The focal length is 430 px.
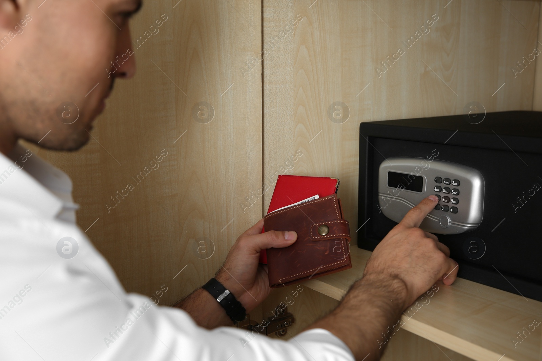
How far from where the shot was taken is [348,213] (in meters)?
0.91

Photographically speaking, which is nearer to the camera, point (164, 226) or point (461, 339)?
point (461, 339)

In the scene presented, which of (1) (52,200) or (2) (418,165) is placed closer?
(1) (52,200)

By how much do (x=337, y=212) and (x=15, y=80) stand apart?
466 millimetres

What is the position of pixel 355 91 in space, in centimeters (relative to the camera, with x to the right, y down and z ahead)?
(17, -18, 88)

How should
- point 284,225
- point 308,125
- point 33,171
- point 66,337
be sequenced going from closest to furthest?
point 66,337 → point 33,171 → point 284,225 → point 308,125

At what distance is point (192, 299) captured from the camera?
729mm

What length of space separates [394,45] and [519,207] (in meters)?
0.44

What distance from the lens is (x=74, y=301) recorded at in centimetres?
38

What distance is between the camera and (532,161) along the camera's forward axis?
0.62m

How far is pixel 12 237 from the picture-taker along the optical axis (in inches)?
14.8

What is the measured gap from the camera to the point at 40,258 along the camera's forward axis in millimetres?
380

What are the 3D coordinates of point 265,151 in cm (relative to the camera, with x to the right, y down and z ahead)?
(-1, -6, 81)

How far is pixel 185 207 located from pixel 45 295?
0.38m

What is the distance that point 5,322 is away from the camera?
364 millimetres

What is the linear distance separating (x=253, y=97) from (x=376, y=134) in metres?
0.25

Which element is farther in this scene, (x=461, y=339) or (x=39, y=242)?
(x=461, y=339)

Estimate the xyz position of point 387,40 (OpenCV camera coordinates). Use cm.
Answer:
(25, -30, 91)

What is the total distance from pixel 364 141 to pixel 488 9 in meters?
0.55

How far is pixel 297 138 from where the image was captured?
2.75ft

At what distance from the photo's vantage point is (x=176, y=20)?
2.28 feet

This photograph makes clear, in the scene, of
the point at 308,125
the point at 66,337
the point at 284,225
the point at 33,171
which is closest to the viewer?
the point at 66,337

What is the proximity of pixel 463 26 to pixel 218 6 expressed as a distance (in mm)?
643
